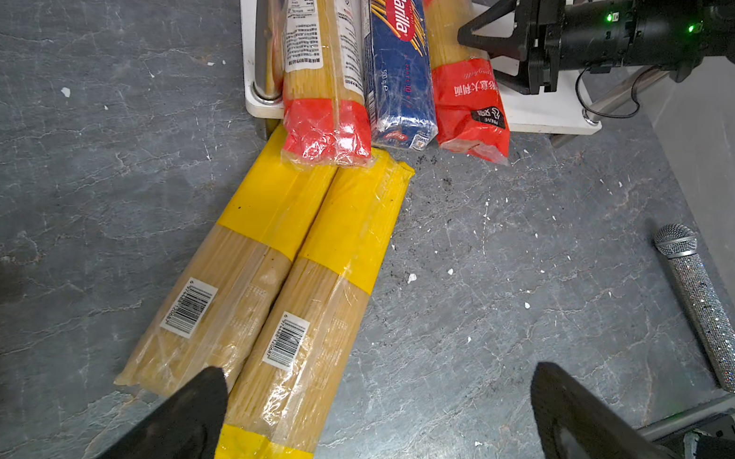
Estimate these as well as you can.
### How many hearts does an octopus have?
Three hearts

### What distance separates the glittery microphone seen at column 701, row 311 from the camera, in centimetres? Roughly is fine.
The camera is 46 centimeters from the glittery microphone seen at column 701, row 311.

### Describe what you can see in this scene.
Several packets of what looks like dry pasta are in view, two with yellow ends lying on a dark grey, marbled surface and others resting on a white rack or stand. A sparkly silver microphone lies on the right, and a black robotic gripper with green lights reaches in at the top. Dark gripper fingers show at the bottom edge.

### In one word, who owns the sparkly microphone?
Unknown

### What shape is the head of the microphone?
It is rounded, like a ball.

